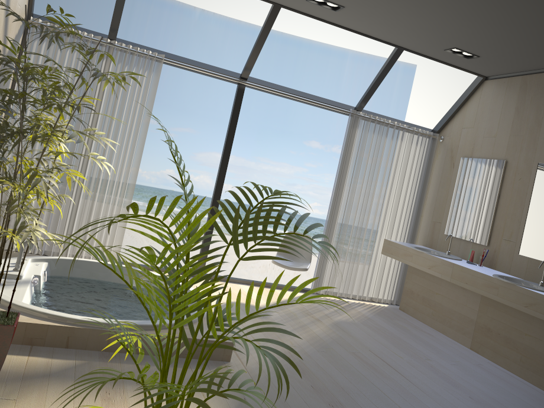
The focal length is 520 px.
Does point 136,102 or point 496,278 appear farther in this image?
point 136,102

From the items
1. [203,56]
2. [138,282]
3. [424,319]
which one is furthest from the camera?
[203,56]

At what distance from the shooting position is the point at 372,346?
438cm

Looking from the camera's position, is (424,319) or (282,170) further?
(282,170)

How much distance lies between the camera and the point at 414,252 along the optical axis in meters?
5.39

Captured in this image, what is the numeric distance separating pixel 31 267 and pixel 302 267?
7.79ft

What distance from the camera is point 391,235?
605cm

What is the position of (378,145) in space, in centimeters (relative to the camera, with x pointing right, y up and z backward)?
(120, 67, -587)

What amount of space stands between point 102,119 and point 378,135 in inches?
116

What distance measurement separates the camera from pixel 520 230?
191 inches

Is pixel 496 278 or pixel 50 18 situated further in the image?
pixel 496 278

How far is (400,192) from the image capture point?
237 inches

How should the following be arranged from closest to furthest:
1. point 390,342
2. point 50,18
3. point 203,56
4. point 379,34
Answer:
point 50,18 < point 390,342 < point 379,34 < point 203,56

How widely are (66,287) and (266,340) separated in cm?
299

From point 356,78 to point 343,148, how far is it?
10914 millimetres

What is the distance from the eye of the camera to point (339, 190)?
19.1ft

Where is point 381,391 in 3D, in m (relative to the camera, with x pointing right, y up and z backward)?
(0.70, -1.20, -3.42)

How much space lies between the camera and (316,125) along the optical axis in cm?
1604

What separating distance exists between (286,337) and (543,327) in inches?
83.0

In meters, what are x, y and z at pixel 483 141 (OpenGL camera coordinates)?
(2.25, 0.66, -5.48)

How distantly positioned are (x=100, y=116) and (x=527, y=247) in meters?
4.12

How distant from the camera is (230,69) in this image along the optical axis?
15528 millimetres

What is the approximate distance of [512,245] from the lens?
490 cm
